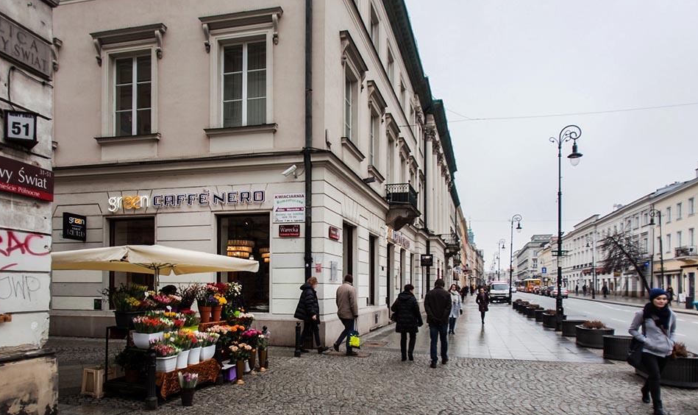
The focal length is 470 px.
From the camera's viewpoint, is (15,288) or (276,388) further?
(276,388)

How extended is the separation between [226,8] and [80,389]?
34.1 feet

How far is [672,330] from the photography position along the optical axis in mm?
6750

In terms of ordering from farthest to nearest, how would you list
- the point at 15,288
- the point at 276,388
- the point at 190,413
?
the point at 276,388 → the point at 190,413 → the point at 15,288

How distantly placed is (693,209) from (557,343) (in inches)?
1696

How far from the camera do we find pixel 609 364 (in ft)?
33.3

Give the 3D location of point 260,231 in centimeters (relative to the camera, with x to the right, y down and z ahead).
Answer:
(-245, 67, 1317)

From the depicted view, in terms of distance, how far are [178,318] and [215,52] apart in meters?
8.61

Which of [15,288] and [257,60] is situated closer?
[15,288]

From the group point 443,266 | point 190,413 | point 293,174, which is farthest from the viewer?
point 443,266

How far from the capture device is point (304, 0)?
13078 mm

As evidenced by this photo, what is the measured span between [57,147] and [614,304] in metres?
45.5

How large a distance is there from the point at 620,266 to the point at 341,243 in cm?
4979

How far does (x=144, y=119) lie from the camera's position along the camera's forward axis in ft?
46.9

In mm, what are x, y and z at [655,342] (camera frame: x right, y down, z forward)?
(4536, 1996, 6679)

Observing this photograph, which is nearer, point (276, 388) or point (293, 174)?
point (276, 388)

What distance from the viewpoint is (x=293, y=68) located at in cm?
1303

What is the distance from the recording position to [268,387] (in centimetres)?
787

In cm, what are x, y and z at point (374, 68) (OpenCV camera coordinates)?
(102, -541, 1858)

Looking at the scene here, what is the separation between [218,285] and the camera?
31.5 ft

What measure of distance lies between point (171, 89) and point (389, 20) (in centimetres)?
1130

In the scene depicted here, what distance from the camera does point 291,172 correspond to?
12552 mm

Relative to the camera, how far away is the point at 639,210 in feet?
203
